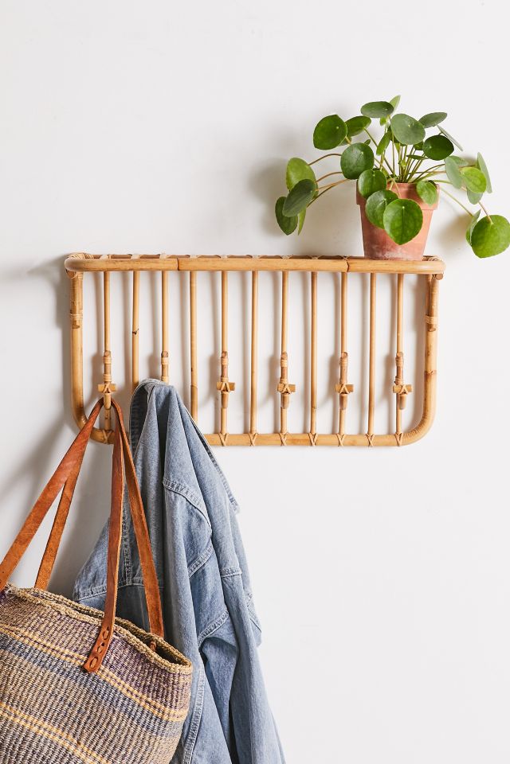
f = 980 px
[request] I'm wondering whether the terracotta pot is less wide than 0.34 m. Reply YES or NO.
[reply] YES.
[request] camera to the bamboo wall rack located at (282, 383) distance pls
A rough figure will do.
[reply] 1.6 m.
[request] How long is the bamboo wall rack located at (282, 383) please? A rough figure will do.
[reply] 0.6 m.
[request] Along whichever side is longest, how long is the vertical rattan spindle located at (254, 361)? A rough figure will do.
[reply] 0.3 m.
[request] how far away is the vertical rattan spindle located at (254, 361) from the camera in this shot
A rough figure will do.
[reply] 1.6 m.
